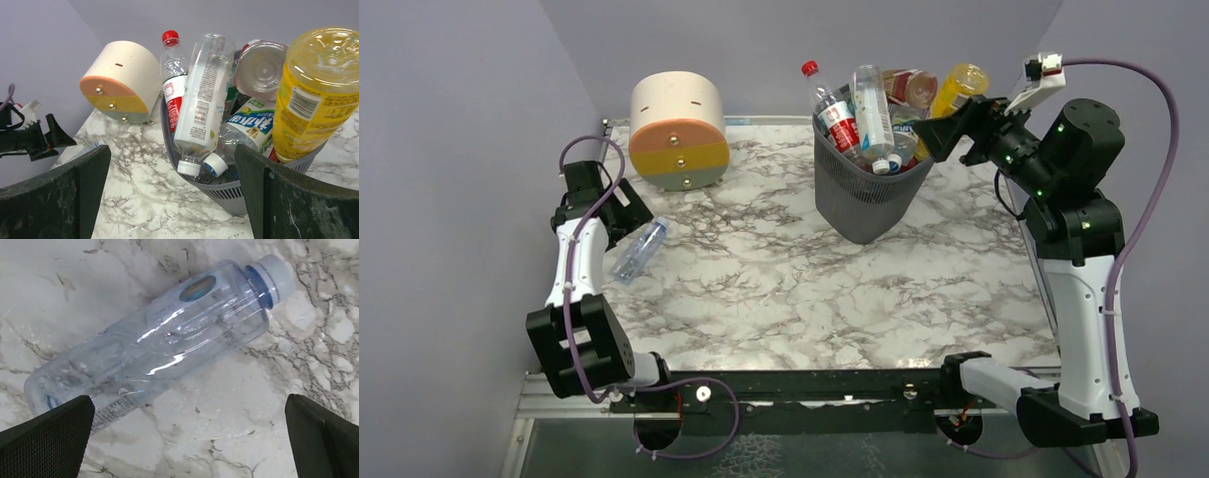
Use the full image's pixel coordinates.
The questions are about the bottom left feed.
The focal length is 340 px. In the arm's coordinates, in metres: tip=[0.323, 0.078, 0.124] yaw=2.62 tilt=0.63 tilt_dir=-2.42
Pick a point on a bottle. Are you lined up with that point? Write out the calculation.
Bottle: pixel (160, 344)
Where the gripper would land, going straight down: (167, 357)
Offset right in the picture ≈ -0.004 m
Offset up in the picture ≈ 0.009 m
Picture right, in the arm's axes = (cos(yaw), sin(yaw)) = (cos(2.62), sin(2.62)) = (-0.867, 0.498)
Picture up, in the arm's axes = (-sin(yaw), cos(yaw)) = (-0.498, -0.867)
Move = offset right × picture right + offset up × picture up = -0.004 × (-0.867, 0.498) + 0.009 × (-0.498, -0.867) = (-0.001, -0.010) m
Target = tip + move = (0.323, 0.078) + (-0.001, -0.010) = (0.322, 0.068) m
Length of the move = √((-0.001)² + (-0.010)²) = 0.010 m
Lined up (within 0.02 m)? 0.010 < 0.02, so yes
